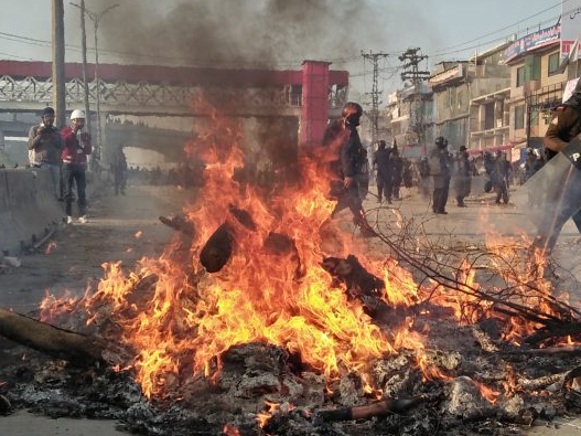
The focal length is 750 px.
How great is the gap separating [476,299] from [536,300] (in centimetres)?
84

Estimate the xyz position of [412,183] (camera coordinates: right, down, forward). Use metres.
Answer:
(6.07, -1.68, 37.30)

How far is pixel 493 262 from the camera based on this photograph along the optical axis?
25.6 feet

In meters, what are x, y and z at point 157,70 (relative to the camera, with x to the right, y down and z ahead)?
(-1.97, -2.18, 11.25)

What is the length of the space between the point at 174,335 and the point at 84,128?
17730 mm

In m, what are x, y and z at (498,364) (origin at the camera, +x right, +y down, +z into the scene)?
(1.32, 0.93, 4.73)

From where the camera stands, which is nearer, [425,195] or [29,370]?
[29,370]

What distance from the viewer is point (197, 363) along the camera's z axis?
451 centimetres

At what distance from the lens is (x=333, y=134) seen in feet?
32.7

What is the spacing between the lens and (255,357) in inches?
175

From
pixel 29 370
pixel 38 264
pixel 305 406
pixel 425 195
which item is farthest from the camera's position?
pixel 425 195

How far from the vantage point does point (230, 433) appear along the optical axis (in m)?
3.73

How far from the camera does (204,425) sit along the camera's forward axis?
390cm

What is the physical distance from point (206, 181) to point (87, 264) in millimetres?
3865

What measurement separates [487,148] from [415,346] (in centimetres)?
6248

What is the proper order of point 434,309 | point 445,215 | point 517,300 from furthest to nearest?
point 445,215
point 517,300
point 434,309

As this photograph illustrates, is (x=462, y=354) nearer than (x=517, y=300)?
Yes

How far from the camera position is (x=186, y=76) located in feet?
31.3

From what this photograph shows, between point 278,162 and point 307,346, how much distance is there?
297 centimetres

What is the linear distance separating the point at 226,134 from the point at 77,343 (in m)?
3.43

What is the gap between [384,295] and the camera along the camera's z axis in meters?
5.46

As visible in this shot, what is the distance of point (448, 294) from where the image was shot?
5840 mm

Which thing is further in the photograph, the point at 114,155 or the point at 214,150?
the point at 114,155
